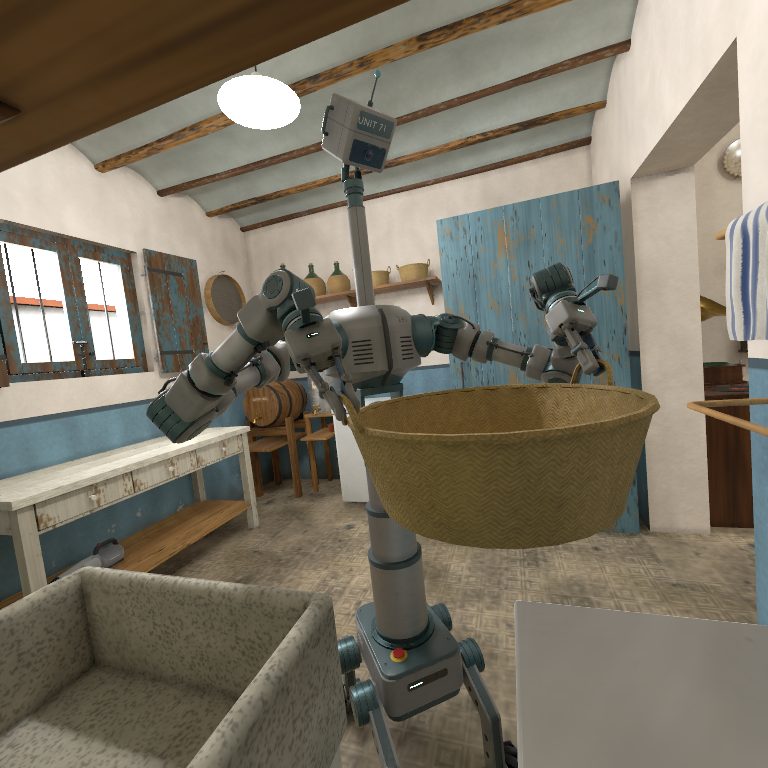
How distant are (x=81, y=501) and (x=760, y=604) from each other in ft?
9.080

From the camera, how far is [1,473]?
1.973 metres

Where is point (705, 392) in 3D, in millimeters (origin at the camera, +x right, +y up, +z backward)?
(1963, -52, -2288)

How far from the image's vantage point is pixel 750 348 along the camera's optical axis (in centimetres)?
119.5

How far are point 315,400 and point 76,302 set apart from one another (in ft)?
6.124

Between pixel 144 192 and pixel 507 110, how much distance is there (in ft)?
9.005

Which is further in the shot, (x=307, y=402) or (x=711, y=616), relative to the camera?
(x=307, y=402)

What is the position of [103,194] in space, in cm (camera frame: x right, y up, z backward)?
(-194.8, 131.6, -260.2)

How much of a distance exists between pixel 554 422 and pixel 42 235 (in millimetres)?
3040

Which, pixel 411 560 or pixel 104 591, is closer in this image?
pixel 104 591

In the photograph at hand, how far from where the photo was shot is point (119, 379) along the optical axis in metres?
2.607

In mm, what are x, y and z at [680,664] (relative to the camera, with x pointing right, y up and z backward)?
(332, -315, -420)

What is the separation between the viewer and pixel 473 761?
44.06 inches

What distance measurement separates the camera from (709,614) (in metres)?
1.585

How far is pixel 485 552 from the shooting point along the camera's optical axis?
2243 mm

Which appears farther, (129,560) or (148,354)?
(148,354)

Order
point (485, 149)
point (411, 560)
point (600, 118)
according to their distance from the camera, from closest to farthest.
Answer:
point (411, 560), point (600, 118), point (485, 149)

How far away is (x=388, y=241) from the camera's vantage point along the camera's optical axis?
351.5cm

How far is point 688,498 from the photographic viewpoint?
2.202 m

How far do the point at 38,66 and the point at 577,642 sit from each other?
696mm

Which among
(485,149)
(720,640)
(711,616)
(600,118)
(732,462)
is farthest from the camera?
(485,149)

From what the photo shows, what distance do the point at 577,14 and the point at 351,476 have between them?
3.164 meters

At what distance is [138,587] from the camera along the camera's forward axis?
2.441 ft
